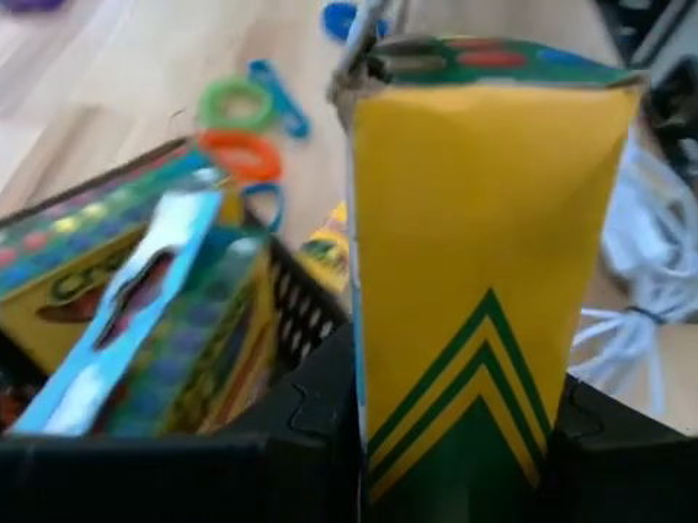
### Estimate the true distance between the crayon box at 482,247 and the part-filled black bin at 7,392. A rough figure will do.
173 millimeters

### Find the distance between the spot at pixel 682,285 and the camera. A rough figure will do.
222 millimeters

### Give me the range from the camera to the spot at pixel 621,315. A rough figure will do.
230 millimeters

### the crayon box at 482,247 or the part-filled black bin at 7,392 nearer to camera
The crayon box

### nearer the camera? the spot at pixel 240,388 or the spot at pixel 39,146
The spot at pixel 240,388

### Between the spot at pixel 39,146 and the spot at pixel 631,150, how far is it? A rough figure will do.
332 millimeters

